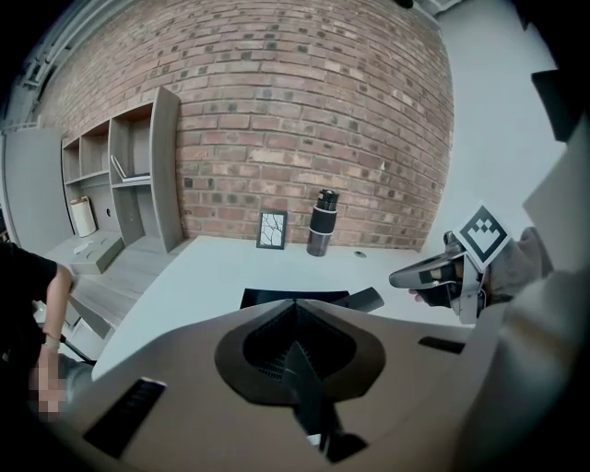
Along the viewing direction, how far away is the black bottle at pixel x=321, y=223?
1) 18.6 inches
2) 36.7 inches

1)

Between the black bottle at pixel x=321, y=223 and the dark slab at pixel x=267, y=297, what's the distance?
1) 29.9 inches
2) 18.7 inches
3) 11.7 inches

3)

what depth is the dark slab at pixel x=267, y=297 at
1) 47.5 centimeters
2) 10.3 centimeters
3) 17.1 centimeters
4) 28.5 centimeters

4)

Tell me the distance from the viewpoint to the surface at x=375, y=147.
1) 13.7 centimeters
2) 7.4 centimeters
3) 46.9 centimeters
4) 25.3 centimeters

3)

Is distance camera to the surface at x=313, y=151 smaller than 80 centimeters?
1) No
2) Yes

2)

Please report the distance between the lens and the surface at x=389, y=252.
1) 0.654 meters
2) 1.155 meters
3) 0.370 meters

1)

